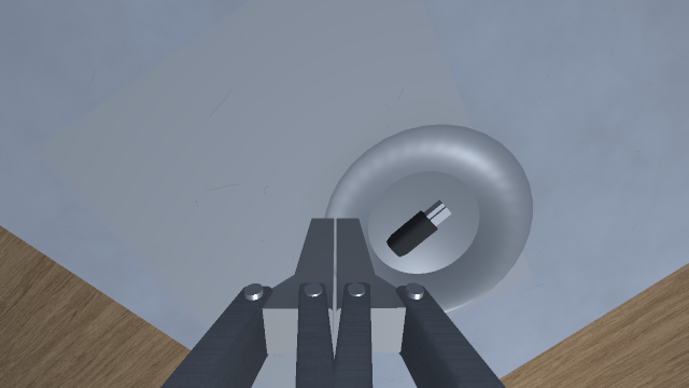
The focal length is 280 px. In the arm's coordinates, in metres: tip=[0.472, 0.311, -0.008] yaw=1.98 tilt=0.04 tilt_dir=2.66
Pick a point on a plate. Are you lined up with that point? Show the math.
Plate: pixel (427, 179)
Spot straight below the gripper: (331, 175)
Offset right in the image ≈ 0.070 m
Offset up in the image ≈ -0.002 m
Image right, in the arm's axes = (cos(yaw), sin(yaw)) = (cos(1.98), sin(1.98)) = (-0.398, 0.917)
Image up, in the arm's axes = (-sin(yaw), cos(yaw)) = (-0.917, -0.398)
Move = offset right × image right + offset up × image up = 0.070 × (-0.398, 0.917) + (-0.002) × (-0.917, -0.398) = (-0.026, 0.065) m
Goal = tip + move = (0.472, 0.311) + (-0.026, 0.065) = (0.446, 0.376) m
Distance to move = √((-0.026)² + 0.065²) = 0.070 m
Lined up (within 0.02 m)? 0.070 ≥ 0.02, so no
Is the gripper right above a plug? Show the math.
Plug: pixel (418, 229)
Spot straight below the gripper: (331, 175)
Offset right in the image ≈ 0.062 m
Offset up in the image ≈ -0.036 m
Image right, in the arm's axes = (cos(yaw), sin(yaw)) = (cos(1.98), sin(1.98)) = (-0.398, 0.917)
Image up, in the arm's axes = (-sin(yaw), cos(yaw)) = (-0.917, -0.398)
Move = offset right × image right + offset up × image up = 0.062 × (-0.398, 0.917) + (-0.036) × (-0.917, -0.398) = (0.008, 0.071) m
Goal = tip + move = (0.472, 0.311) + (0.008, 0.071) = (0.480, 0.382) m
Distance to move = √(0.008² + 0.071²) = 0.071 m
Lined up (within 0.02 m)? 0.071 ≥ 0.02, so no
